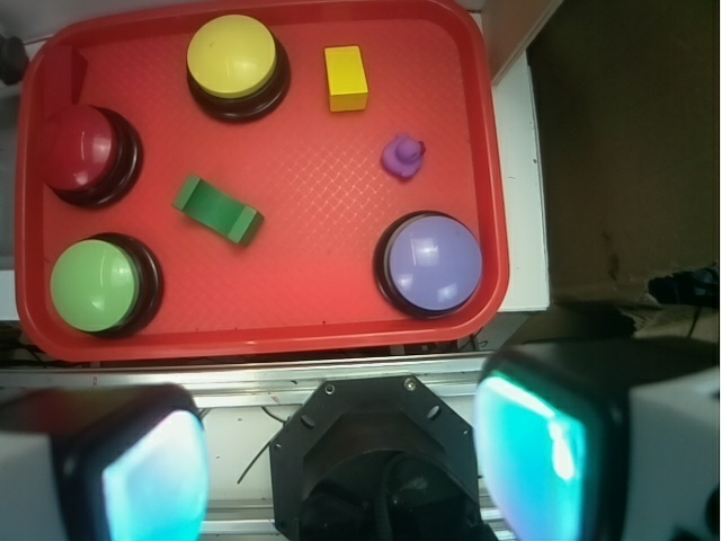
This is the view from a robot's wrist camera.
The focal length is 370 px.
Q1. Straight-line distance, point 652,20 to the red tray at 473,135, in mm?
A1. roughly 149 mm

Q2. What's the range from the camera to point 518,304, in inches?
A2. roughly 12.5 in

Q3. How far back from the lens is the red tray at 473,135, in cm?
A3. roughly 32.1 cm

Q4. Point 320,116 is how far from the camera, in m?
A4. roughly 0.322 m

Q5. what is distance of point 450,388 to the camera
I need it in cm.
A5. roughly 30.4 cm

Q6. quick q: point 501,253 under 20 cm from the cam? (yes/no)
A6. no

